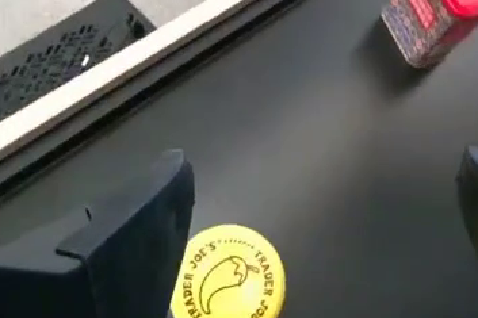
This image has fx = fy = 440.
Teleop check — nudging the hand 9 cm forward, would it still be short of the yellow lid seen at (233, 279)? No
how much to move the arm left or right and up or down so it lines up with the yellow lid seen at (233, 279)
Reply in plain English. You point straight at the yellow lid seen at (233, 279) after moving 3 cm left and 7 cm down.
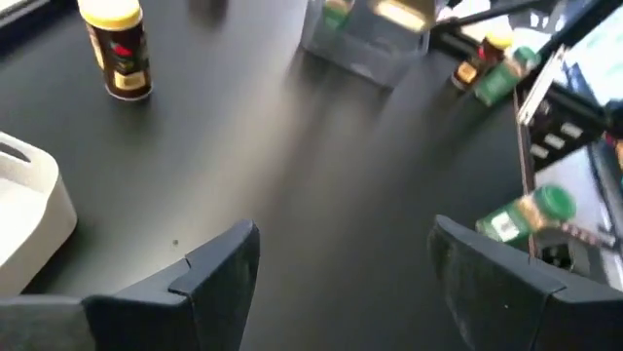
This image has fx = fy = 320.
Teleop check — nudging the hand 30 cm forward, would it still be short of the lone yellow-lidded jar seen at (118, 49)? No
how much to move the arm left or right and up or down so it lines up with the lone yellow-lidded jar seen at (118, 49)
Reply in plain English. You point straight at the lone yellow-lidded jar seen at (118, 49) after moving 22 cm left and 7 cm up.
